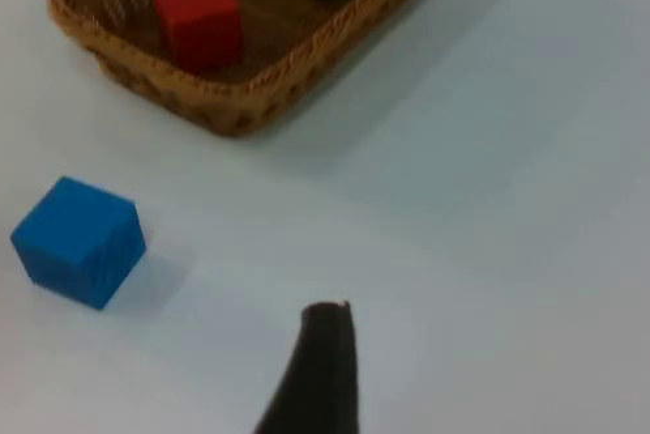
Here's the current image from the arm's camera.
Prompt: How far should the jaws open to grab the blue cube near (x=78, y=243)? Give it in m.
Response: Around 0.065 m

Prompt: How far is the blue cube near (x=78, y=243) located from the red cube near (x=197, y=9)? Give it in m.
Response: Around 0.193 m

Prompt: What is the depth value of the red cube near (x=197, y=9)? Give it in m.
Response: Around 0.545 m

